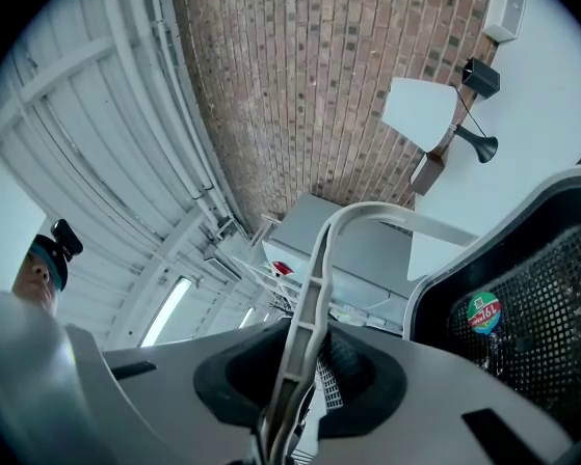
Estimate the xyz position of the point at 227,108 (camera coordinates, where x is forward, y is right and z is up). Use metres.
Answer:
(1.009, -0.495, 0.952)

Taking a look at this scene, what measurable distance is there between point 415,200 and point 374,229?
1.099 ft

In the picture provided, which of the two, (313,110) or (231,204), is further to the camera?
(231,204)

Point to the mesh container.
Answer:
(558, 288)

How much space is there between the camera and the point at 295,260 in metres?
0.953

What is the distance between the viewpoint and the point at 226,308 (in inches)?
137.75

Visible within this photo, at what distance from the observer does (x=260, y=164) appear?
1333mm

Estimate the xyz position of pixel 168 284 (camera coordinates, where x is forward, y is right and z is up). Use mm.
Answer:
(1866, -1727, -708)

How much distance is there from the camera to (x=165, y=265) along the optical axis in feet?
5.111

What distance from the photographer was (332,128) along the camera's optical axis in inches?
31.89

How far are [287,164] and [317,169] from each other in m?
0.255

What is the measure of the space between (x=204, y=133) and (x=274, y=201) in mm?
989

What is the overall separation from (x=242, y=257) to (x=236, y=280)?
1.738 metres

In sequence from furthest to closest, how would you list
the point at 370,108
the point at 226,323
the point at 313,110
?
the point at 226,323 > the point at 313,110 > the point at 370,108

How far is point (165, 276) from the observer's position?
5.883 ft

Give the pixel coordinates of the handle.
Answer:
(314, 277)

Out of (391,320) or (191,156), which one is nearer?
(391,320)

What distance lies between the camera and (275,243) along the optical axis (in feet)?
3.209

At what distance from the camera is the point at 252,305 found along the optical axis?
13.492 feet
